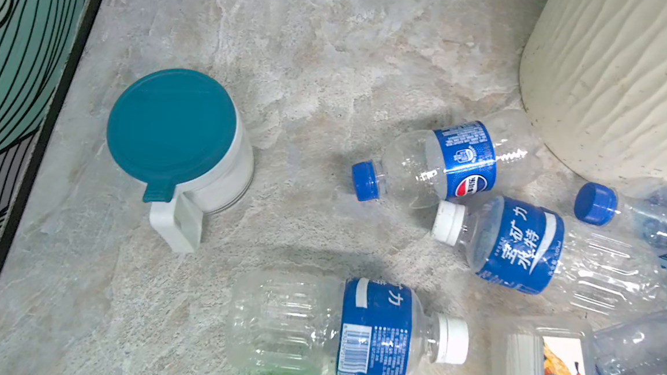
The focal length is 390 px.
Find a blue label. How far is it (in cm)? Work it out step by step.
Location: (524, 259)
Edges: (496, 237), (558, 259)
Size in the image = sqrt((558 - 496)**2 + (259 - 237)**2) = 66 px
Actual size ~ 4.6 cm
Depth = focal length * actual size / size in the image = 390 * 4.6 / 66 = 27.2 cm
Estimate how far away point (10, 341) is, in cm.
28.5
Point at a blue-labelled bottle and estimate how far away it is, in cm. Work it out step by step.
Location: (462, 160)
Edges: (440, 129), (455, 197)
Size in the image = sqrt((455 - 440)**2 + (197 - 129)**2) = 70 px
Actual size ~ 5.4 cm
Depth = focal length * actual size / size in the image = 390 * 5.4 / 70 = 30.1 cm
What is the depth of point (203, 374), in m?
0.288
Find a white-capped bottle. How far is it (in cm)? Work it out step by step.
Location: (312, 323)
Edges: (229, 313), (468, 341)
Size in the image = sqrt((468 - 229)**2 + (341 - 313)**2) = 241 px
Actual size ~ 16.8 cm
Depth = focal length * actual size / size in the image = 390 * 16.8 / 241 = 27.2 cm
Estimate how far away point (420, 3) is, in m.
0.434
